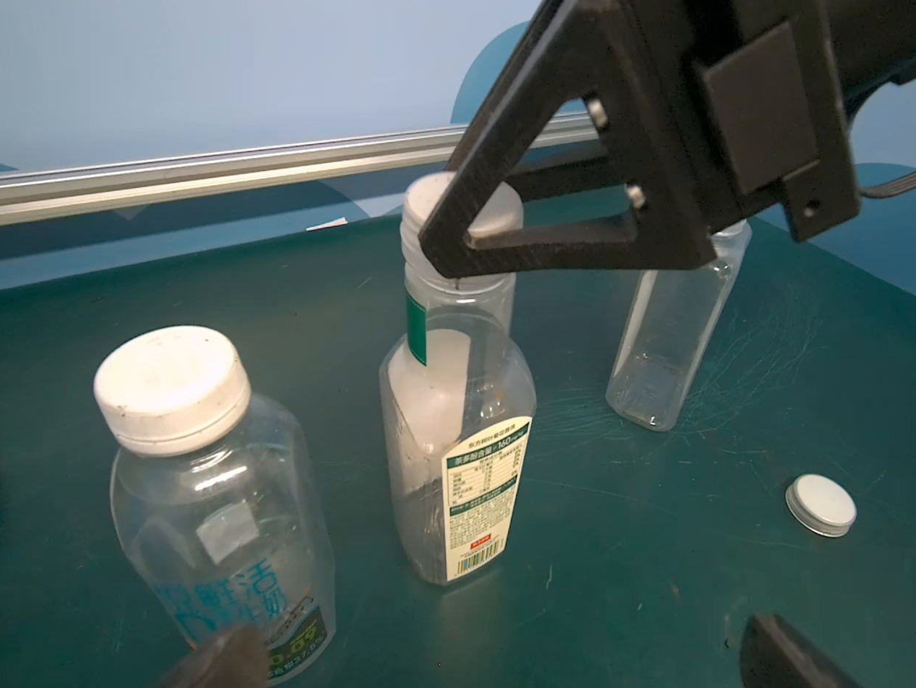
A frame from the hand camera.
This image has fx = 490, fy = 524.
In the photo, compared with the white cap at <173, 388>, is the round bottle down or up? down
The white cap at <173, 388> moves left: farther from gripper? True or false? true
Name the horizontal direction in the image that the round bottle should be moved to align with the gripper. right
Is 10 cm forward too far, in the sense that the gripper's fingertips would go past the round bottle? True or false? true
